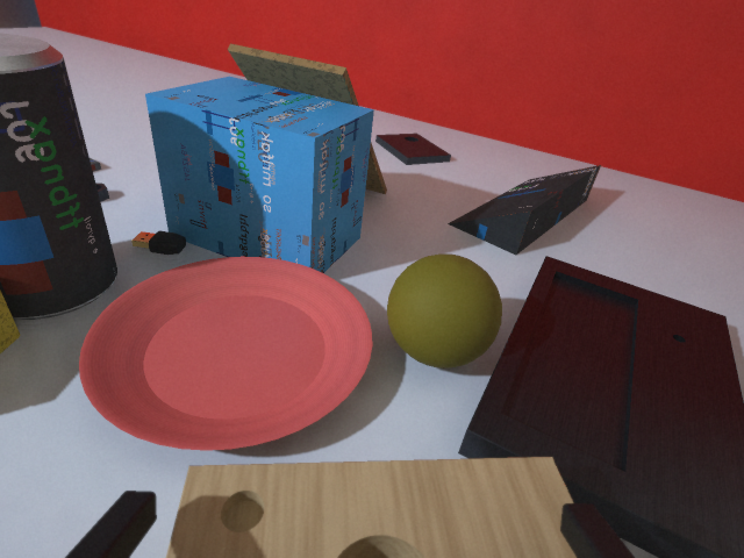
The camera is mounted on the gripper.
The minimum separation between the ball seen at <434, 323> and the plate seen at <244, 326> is 9 mm.
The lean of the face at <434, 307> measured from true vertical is 38°.
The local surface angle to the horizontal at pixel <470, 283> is 25°.
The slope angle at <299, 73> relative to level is 48°.
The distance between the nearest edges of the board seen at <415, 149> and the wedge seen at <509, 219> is 79 mm.
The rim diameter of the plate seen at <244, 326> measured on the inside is 128 mm.
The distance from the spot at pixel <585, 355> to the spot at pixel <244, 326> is 179 mm.
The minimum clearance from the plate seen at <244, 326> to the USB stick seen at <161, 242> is 36 mm.
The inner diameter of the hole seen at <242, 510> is 12 mm.
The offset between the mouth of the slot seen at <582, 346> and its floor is 4 mm.
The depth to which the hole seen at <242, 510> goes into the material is 5 mm.
